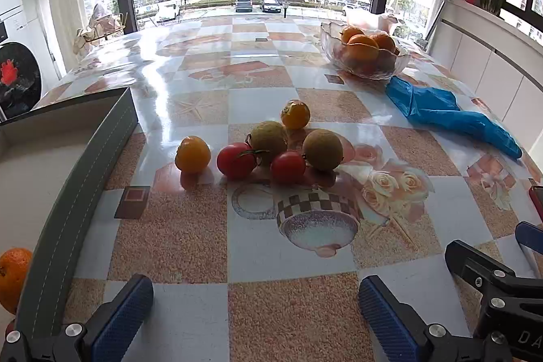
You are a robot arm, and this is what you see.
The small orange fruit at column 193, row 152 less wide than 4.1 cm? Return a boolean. true
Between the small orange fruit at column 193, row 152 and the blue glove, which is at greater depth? blue glove
